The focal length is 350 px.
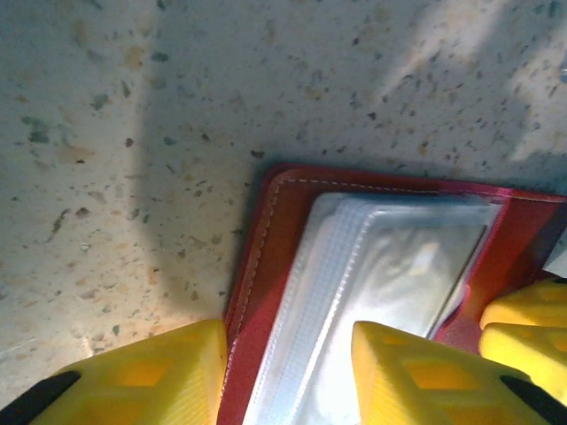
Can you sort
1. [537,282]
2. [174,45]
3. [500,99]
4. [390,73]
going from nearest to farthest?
[174,45], [390,73], [500,99], [537,282]

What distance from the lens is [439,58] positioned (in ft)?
0.281

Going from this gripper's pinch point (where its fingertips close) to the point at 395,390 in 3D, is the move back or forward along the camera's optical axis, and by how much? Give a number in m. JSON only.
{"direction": "back", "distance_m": 0.035}

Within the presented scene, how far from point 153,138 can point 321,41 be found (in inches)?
1.52

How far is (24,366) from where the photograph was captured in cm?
7.4

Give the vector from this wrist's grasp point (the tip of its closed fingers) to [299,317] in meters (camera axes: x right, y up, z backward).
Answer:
(0.003, 0.006, -0.001)

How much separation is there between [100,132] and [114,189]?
0.037ft

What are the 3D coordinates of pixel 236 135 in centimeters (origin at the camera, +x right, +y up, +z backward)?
(-1.0, 1.6, -7.1)

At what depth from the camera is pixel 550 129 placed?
0.410ft

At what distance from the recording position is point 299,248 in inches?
3.49

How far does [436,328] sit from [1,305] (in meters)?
0.133

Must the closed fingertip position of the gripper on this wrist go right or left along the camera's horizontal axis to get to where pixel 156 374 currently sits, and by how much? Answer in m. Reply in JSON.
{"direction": "left", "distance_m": 0.027}

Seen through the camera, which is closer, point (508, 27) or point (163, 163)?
point (163, 163)

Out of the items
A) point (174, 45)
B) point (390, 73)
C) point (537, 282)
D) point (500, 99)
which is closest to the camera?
point (174, 45)

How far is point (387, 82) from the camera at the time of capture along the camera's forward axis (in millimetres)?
82

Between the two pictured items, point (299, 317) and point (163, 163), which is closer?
point (163, 163)

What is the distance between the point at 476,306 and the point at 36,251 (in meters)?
0.168

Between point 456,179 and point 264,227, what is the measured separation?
2.77 inches

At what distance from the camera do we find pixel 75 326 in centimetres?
7.5

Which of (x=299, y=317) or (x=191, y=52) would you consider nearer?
(x=191, y=52)

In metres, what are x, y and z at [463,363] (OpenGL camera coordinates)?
(0.035, -0.029, -0.066)

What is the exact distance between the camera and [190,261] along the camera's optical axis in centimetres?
8.1

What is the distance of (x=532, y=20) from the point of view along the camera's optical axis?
9.4 centimetres

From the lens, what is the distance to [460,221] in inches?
4.08

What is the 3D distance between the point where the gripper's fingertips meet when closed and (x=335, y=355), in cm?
1.9

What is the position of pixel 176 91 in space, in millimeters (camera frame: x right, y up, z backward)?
(-19, 22, -62)
